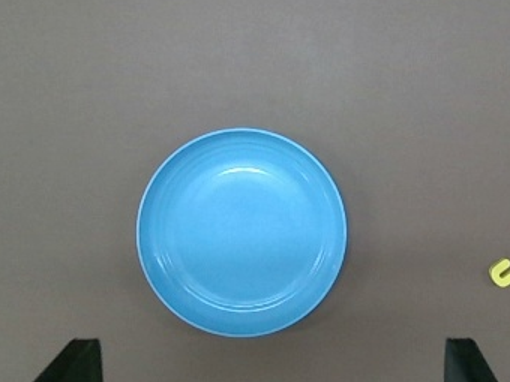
Question: In this wrist-cam shot, is the blue plate @ [240, 231] on the left or the right side of the fingers?
Answer: left

Question: Give the depth of the blue plate @ [240, 231] relative to the camera. Measure in mm. Leave out the unit.
Answer: 564

